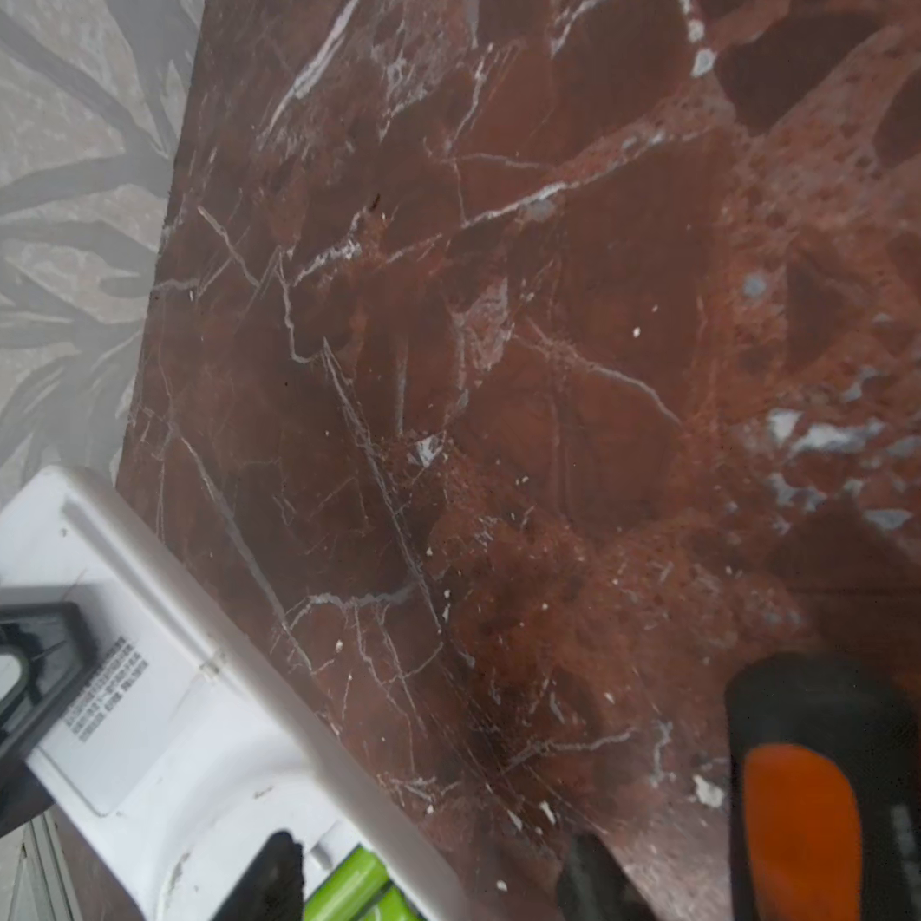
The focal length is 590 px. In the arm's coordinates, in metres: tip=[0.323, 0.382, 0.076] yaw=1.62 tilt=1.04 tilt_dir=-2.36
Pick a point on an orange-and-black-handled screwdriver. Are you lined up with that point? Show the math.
Orange-and-black-handled screwdriver: at (853, 851)
Going straight down, the gripper lands at: (624, 800)
Offset right in the image ≈ 0.051 m
Offset up in the image ≈ 0.003 m
Image right, in the arm's axes = (cos(yaw), sin(yaw)) = (cos(1.62), sin(1.62)) = (-0.049, 0.999)
Image up, in the arm's axes = (-sin(yaw), cos(yaw)) = (-0.999, -0.049)
Move = offset right × image right + offset up × image up = 0.051 × (-0.049, 0.999) + 0.003 × (-0.999, -0.049) = (-0.005, 0.051) m
New position = tip + move = (0.323, 0.382) + (-0.005, 0.051) = (0.318, 0.433) m
Distance to move = √((-0.005)² + 0.051²) = 0.051 m
Lined up (within 0.02 m)? 0.051 ≥ 0.02, so no
